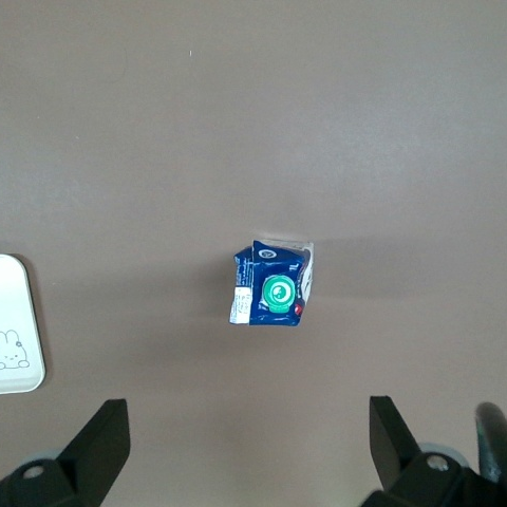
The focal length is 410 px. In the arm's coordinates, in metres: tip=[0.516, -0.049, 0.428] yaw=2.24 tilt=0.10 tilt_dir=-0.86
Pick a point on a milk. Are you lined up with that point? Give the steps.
Milk: pixel (274, 293)
Where the gripper would land: (287, 286)
Offset right in the image ≈ -0.014 m
Offset up in the image ≈ -0.006 m
Image right, in the arm's axes = (cos(yaw), sin(yaw)) = (cos(2.24), sin(2.24)) = (-0.620, 0.784)
Image up, in the arm's axes = (-sin(yaw), cos(yaw)) = (-0.784, -0.620)
Move = offset right × image right + offset up × image up = -0.014 × (-0.620, 0.784) + (-0.006) × (-0.784, -0.620) = (0.013, -0.007) m
New position = tip + move = (0.516, -0.049) + (0.013, -0.007) = (0.529, -0.056) m
Length of the move = √(0.013² + (-0.007)²) = 0.015 m
Lined up (within 0.02 m)? 0.015 < 0.02, so yes
